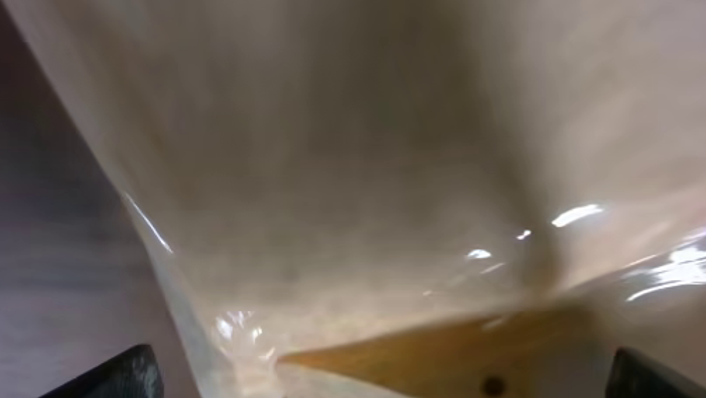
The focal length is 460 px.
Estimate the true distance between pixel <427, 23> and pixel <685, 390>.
Around 75 millimeters

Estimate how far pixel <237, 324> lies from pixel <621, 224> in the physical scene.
Around 87 millimeters

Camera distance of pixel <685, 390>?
Around 69 millimeters

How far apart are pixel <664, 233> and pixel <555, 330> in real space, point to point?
Around 47 millimeters

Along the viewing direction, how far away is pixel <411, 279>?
Around 97 millimeters

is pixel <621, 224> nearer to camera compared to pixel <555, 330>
Yes

